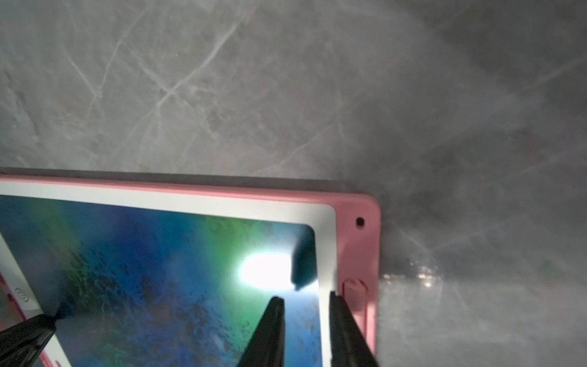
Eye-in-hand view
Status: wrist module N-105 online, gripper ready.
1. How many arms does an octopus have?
An octopus has eight arms.
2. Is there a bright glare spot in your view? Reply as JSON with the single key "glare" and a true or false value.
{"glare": true}
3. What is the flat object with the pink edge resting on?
It is resting on a grey, marble-patterned surface.
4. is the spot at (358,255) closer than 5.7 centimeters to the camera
no
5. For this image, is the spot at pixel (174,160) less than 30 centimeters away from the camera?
yes
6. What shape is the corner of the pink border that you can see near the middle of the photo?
The corner is rounded.
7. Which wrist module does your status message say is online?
Wrist module N-105 is online.
